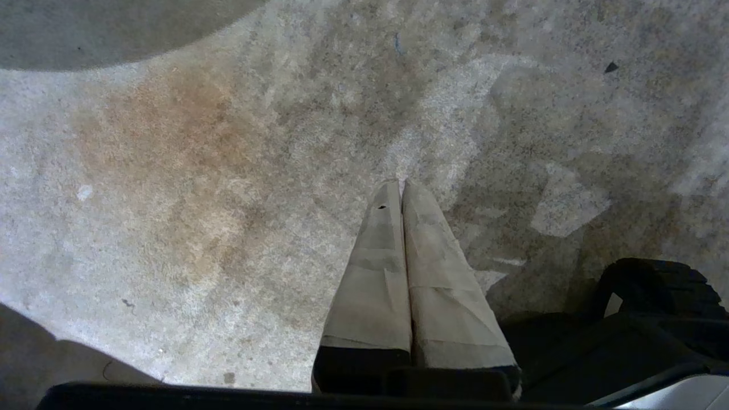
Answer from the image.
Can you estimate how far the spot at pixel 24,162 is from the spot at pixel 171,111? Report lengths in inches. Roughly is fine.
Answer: 9 in
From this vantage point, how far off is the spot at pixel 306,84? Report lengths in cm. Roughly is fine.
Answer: 44 cm
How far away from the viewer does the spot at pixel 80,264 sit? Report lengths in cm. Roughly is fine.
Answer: 53 cm
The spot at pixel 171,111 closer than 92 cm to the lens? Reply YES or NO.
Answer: YES
